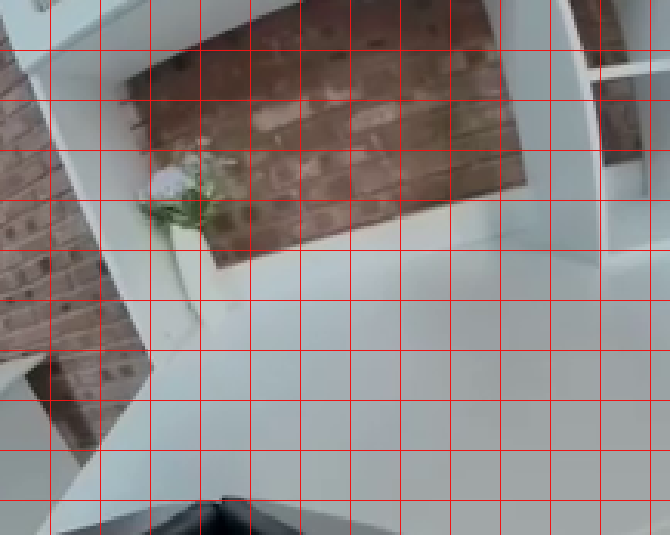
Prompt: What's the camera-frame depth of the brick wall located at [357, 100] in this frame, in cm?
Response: 72.8 cm

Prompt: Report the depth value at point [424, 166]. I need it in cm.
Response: 77.1 cm

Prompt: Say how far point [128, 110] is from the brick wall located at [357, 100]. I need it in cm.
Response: 46.2 cm

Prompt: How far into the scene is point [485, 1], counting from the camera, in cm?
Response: 60.6 cm

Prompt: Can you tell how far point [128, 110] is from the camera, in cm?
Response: 69.9 cm

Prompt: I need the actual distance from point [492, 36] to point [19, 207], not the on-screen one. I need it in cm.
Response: 111.4 cm

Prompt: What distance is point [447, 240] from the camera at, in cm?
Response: 74.3 cm

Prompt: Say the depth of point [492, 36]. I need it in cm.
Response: 70.4 cm

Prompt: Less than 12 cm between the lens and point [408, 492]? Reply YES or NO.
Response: NO

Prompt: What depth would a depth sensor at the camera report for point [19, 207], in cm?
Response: 74.5 cm

